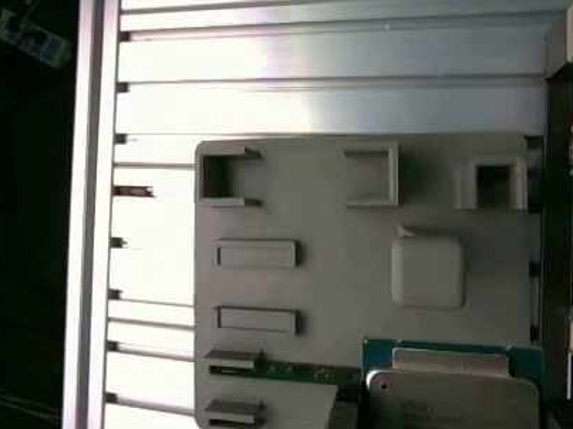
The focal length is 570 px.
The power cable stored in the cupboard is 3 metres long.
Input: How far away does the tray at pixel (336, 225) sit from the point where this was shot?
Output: about 0.36 metres
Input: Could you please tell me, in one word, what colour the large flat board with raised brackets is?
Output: Grey
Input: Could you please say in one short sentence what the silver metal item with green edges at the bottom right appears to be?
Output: It appears to be a computer processor.
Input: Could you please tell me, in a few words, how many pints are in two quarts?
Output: Four pints
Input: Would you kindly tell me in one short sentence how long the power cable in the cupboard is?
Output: The power cable is 3 metres long.
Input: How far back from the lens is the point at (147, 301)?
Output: about 0.39 metres
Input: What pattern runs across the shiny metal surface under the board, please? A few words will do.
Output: Long parallel grooves
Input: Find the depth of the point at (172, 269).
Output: about 0.38 metres
